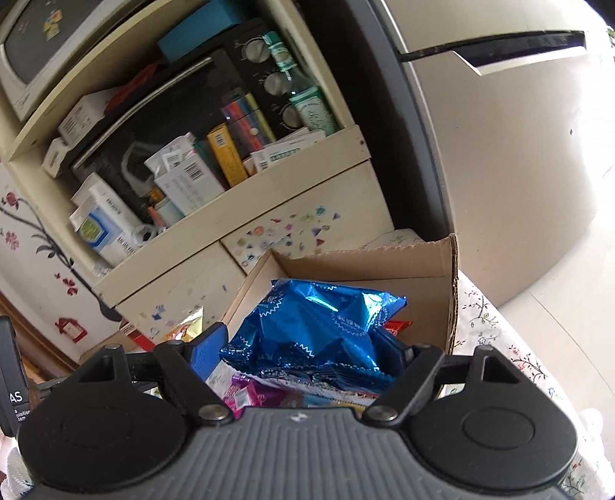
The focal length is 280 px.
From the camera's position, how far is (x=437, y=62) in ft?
0.811

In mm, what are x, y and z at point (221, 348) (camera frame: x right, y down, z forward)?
(-36, 40, 127)

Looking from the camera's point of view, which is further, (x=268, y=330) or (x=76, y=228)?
(x=76, y=228)

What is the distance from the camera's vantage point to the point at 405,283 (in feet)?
1.233

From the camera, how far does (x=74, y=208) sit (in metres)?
0.427

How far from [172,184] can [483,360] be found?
16.30 inches

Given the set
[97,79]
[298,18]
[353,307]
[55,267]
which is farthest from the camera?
[55,267]

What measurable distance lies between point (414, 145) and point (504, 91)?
18.2cm

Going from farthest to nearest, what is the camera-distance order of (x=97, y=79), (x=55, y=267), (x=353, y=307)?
(x=55, y=267) > (x=97, y=79) > (x=353, y=307)

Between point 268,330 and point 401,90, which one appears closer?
point 268,330

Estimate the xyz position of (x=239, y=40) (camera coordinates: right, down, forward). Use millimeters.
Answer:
(-94, -353, 347)

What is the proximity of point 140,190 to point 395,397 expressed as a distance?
53.0 centimetres

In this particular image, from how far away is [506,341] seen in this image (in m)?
0.248

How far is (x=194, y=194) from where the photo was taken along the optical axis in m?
0.400

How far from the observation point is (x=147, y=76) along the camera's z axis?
1.153 feet

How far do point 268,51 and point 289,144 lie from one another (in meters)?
0.170

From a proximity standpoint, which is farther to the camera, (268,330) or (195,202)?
(195,202)

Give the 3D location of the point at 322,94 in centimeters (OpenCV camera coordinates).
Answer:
(3.7, -25.9, 38.5)

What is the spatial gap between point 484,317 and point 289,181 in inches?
12.84

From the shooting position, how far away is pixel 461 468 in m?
0.036

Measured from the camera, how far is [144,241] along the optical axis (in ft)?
1.430

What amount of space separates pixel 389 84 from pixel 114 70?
1.549ft

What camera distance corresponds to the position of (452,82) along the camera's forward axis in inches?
10.29
